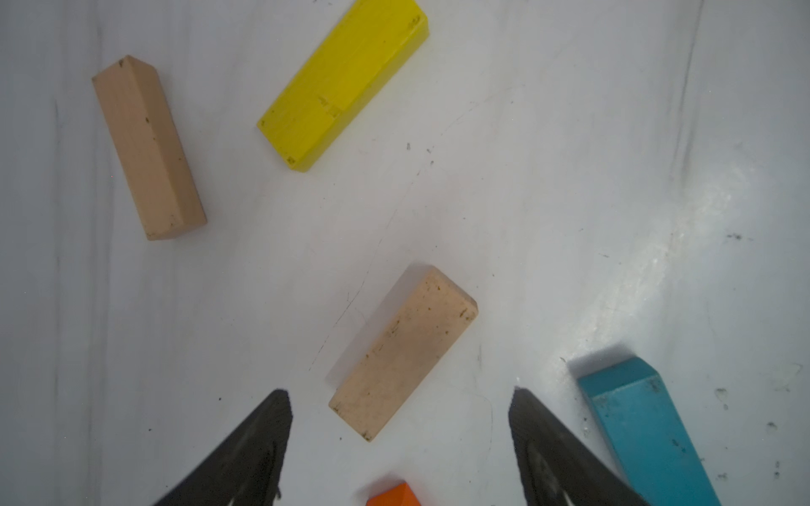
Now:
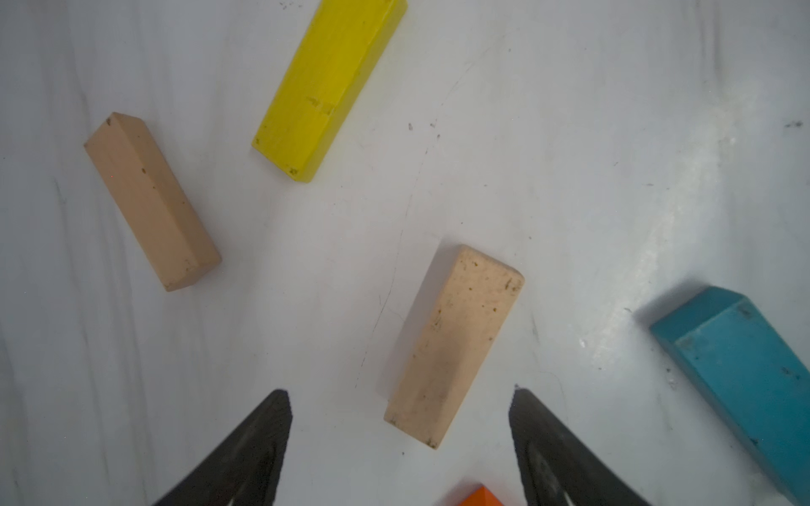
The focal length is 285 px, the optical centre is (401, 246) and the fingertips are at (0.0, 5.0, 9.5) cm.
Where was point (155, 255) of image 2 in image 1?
[143, 203]
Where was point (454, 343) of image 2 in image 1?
[405, 353]
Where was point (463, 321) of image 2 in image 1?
[416, 336]
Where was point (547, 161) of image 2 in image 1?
[522, 211]
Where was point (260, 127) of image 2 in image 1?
[268, 110]
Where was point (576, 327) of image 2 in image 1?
[516, 363]
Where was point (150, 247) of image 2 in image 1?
[139, 194]
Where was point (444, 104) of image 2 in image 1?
[443, 135]
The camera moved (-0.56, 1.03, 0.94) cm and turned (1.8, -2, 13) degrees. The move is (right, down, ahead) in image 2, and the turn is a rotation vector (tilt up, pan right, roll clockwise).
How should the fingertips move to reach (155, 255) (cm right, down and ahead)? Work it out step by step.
Match in image 1: (143, 203)
Lens distortion: small, but non-square pixels can throw off triangulation
Depth ~ 15.3 cm
Right of the camera = (x - centre x) * depth / focal length = (155 - 401) * 15.3 / 285 = -13.2 cm
Down from the camera = (y - centre y) * depth / focal length = (255 - 246) * 15.3 / 285 = 0.5 cm
From the fingertips = (right, down, depth) - fingertips = (-13.2, 0.5, 15.3) - (0.0, 5.0, 9.5) = (-13.2, -4.5, 5.8) cm
Between the fingers? no
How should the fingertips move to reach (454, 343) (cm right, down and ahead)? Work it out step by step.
Match in image 1: (405, 353)
Lens distortion: small
Corrected for the turn = (405, 353) rotated by (-1.8, 2, -13) degrees = (440, 359)
Disparity in y = 359 - 343 = 16 px
Pixels from centre = 359 - 246 = 113 px
Depth = (focal length * move down - pixels from centre * move ahead) / disparity = (285 * 1.03 - 113 * 0.94) / 16 = (293.55 - 106.22) / 16 = 187.33 / 16 = 11.7 cm
Right of the camera ~ 2.2 cm
Down from the camera ~ 3.8 cm
From the fingertips = (right, down, depth) - fingertips = (2.2, 3.8, 11.7) - (0.0, 5.0, 9.5) = (2.2, -1.2, 2.2) cm
Between the fingers? no
